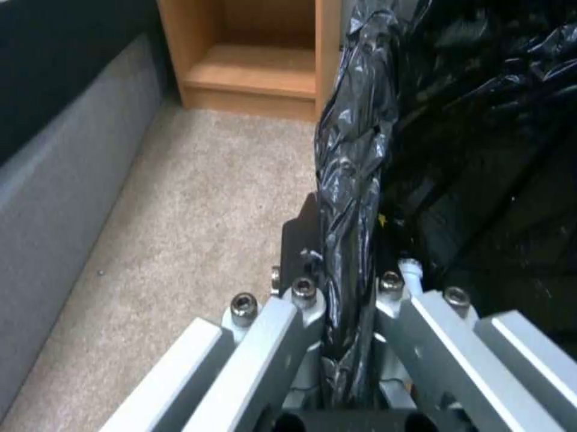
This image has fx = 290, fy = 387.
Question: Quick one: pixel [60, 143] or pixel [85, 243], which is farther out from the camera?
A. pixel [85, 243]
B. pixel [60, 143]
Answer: A

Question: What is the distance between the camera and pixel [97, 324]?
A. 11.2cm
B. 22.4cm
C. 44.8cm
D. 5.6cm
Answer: C

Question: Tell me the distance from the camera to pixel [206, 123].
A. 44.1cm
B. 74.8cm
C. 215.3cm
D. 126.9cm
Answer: B

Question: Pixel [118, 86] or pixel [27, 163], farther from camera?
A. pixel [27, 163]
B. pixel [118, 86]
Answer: B

